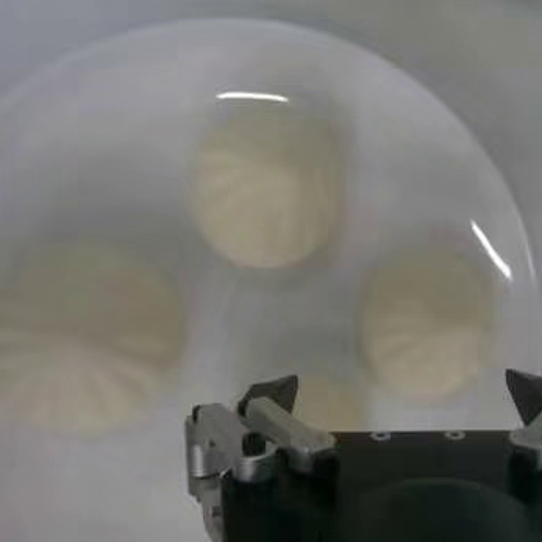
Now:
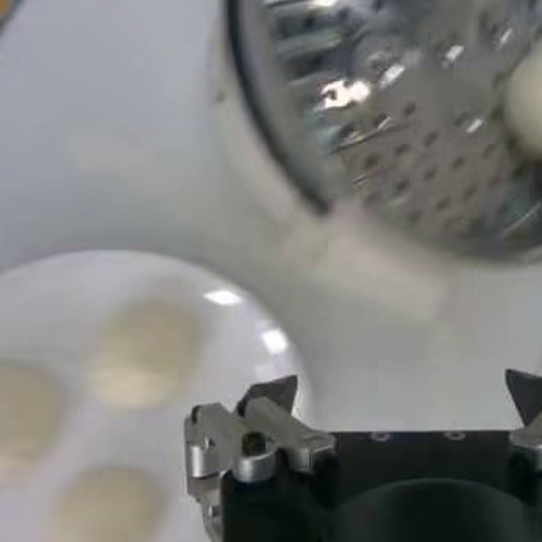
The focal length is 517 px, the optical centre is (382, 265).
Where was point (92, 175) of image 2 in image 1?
out of view
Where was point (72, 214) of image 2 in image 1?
[95, 7]
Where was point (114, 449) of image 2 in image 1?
[276, 345]
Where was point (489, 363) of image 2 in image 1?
out of view
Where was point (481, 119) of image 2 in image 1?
out of view
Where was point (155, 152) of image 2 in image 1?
out of view
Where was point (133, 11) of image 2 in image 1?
out of view
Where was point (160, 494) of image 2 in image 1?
[359, 395]
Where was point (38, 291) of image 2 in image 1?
[85, 117]
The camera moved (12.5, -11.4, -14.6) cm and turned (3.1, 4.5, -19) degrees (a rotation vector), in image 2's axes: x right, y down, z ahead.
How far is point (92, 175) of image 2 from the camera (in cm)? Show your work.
Same point in image 1: out of view, so can't triangulate
Depth by eye ≈ 39.5 cm
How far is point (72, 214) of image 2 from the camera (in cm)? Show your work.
Same point in image 1: (95, 7)
Lens distortion: small
Corrected for the turn = (95, 7) rotated by (-3.1, -4.5, 19) degrees = (148, -55)
Disparity in y = -55 - 214 = -269 px
Pixels from centre = -55 - 265 = -320 px
Depth = (focal length · move down - pixels from centre · move ahead) / disparity = (517 · (-11.4) - (-320) · (-14.6)) / (-269) = (-5893.8 - 4672) / (-269) = -10565.8 / (-269) = 39.3 cm
